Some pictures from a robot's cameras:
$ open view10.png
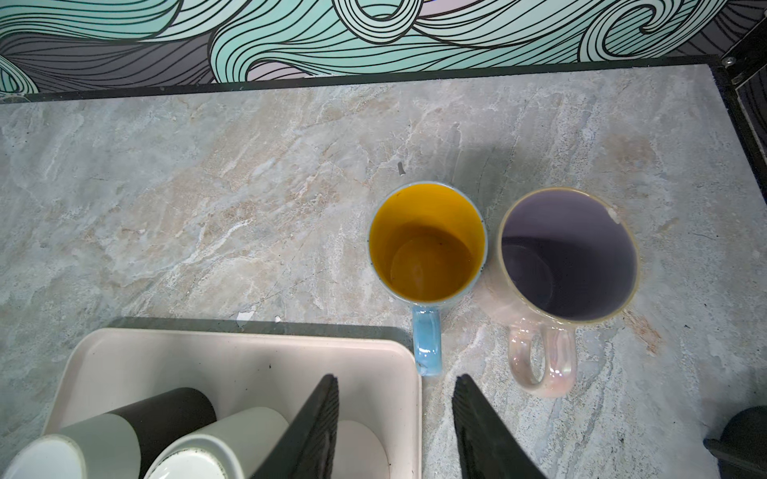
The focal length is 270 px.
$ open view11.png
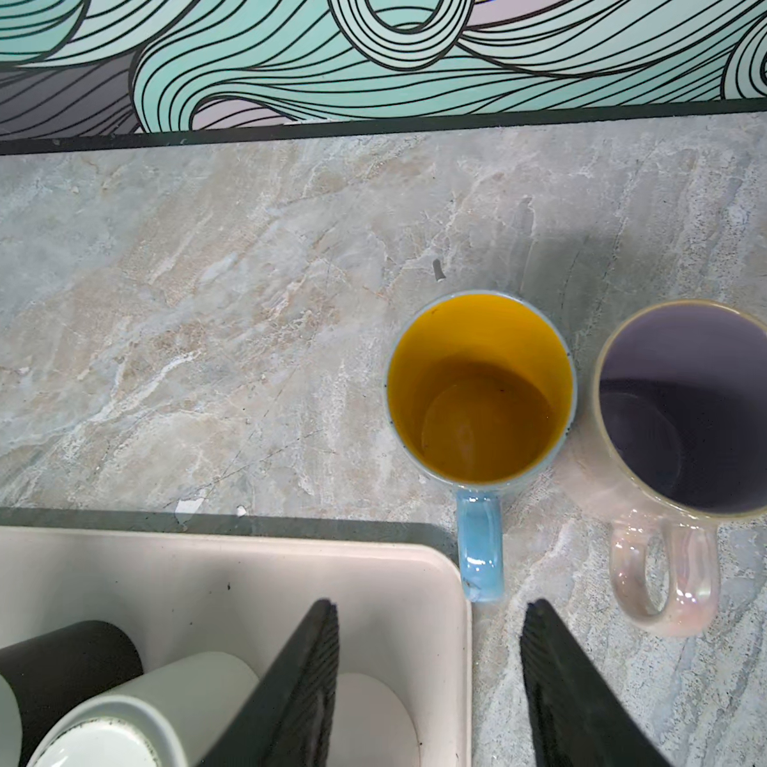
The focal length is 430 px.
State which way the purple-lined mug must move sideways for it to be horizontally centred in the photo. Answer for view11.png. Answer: Left.
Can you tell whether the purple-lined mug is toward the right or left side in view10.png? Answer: Right.
